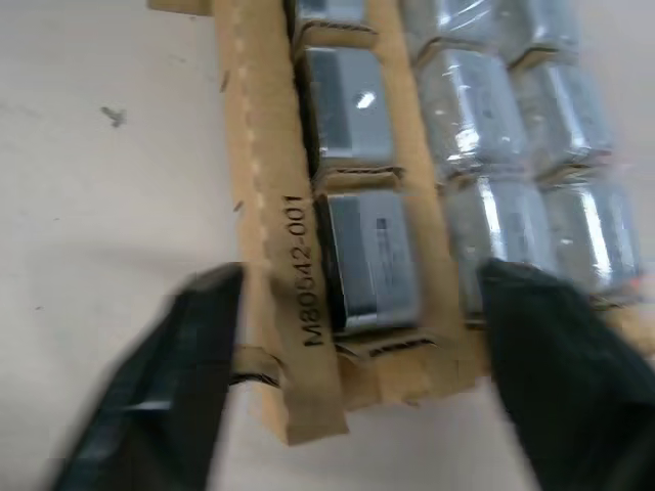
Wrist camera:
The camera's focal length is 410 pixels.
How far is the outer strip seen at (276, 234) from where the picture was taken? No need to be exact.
~11 cm.
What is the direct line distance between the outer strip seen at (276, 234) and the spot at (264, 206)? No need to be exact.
~1 cm.
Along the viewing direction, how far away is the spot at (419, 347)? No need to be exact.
~12 cm.
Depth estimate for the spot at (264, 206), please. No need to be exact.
~11 cm.
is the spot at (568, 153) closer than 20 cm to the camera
Yes.
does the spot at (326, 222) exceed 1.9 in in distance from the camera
Yes.
